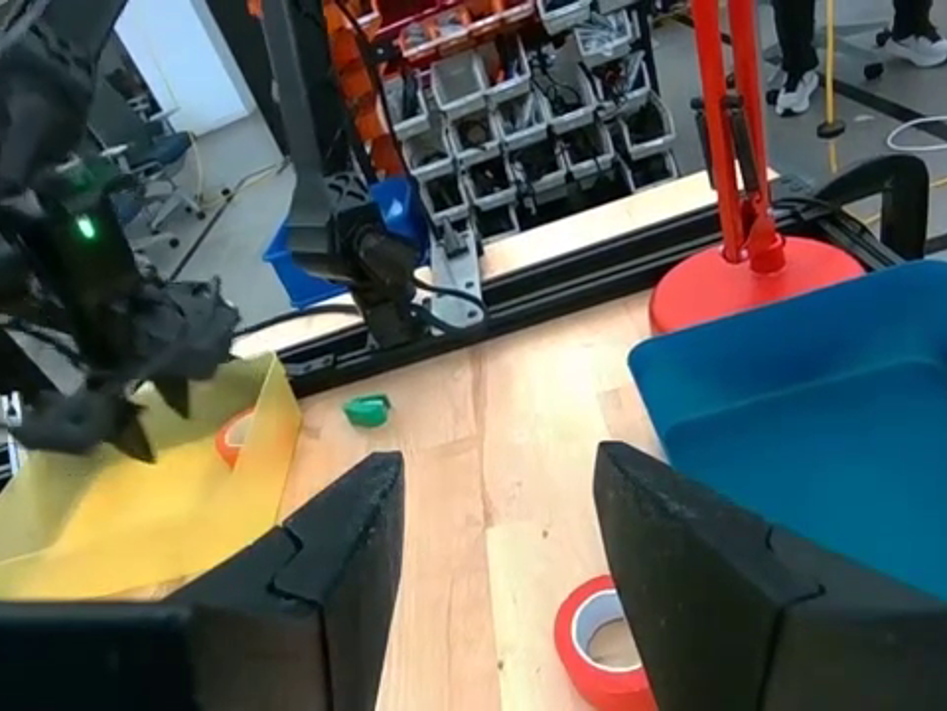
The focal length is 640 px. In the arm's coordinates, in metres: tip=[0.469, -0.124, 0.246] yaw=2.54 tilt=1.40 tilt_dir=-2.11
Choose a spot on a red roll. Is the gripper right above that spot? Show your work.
Red roll: at (584, 611)
Going straight down, the gripper lands: below the picture
Gap right in the picture: about -0.008 m
Gap up in the picture: about 0.125 m
Picture right, in the arm's axes = (cos(yaw), sin(yaw)) = (cos(2.54), sin(2.54)) = (-0.824, 0.566)
Picture up, in the arm's axes = (-sin(yaw), cos(yaw)) = (-0.566, -0.824)
Move = gap right * picture right + gap up * picture up = -0.008 * (-0.824, 0.566) + 0.125 * (-0.566, -0.824) = (-0.064, -0.108) m
New position = tip + move = (0.469, -0.124) + (-0.064, -0.108) = (0.405, -0.232) m
Distance to move = sqrt((-0.064)^2 + (-0.108)^2) = 0.126 m
Lined up (within 0.02 m)? 0.126 >= 0.02, so no
